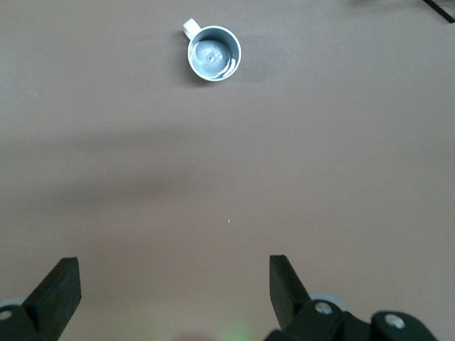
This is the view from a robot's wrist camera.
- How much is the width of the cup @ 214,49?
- ~9.0 centimetres
